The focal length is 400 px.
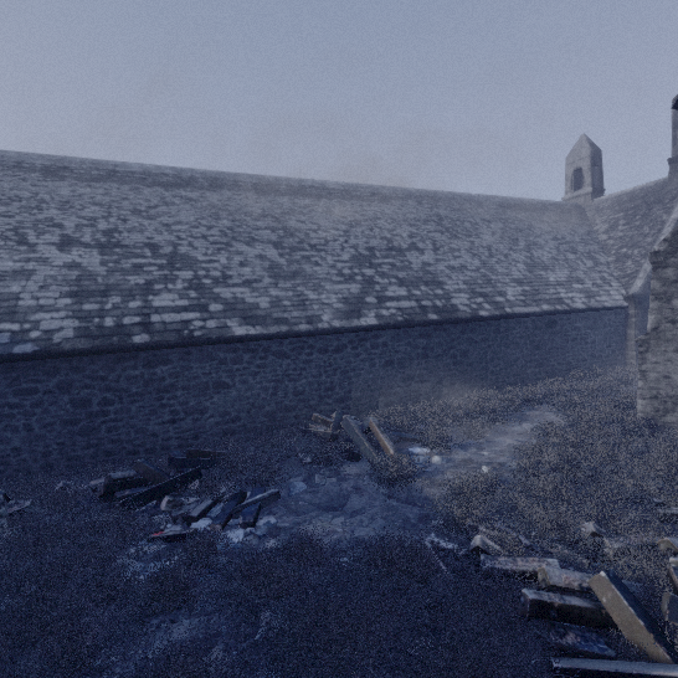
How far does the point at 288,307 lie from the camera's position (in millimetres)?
10837

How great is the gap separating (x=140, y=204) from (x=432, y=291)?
9836mm

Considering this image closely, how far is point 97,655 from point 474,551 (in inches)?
151

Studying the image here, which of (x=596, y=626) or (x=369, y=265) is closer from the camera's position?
(x=596, y=626)

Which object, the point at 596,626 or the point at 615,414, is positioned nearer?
the point at 596,626

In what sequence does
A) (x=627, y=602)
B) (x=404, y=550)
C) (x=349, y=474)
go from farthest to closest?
(x=349, y=474), (x=404, y=550), (x=627, y=602)

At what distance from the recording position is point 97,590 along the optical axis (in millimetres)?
4491

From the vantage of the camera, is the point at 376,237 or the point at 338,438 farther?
the point at 376,237

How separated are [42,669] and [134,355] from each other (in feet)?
20.8

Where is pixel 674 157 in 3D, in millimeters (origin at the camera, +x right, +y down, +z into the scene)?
(16289, -8791, 19030)

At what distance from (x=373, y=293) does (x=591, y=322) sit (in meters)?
9.39

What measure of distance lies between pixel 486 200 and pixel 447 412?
1464 cm

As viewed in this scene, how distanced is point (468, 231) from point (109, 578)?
1700 cm

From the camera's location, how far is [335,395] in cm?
1090

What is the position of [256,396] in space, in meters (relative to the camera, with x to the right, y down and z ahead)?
(-2.06, 1.46, 10.01)

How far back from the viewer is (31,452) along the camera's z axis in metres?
8.19

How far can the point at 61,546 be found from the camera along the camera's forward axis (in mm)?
5173

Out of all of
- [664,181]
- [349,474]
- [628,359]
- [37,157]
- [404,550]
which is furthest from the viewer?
[664,181]

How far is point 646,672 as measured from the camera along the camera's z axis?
270 cm

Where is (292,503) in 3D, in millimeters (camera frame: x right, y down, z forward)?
(-778, 2794, 6669)

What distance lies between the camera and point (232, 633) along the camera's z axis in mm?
3919

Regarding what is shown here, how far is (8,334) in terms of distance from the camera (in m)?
8.20

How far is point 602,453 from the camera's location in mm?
6840
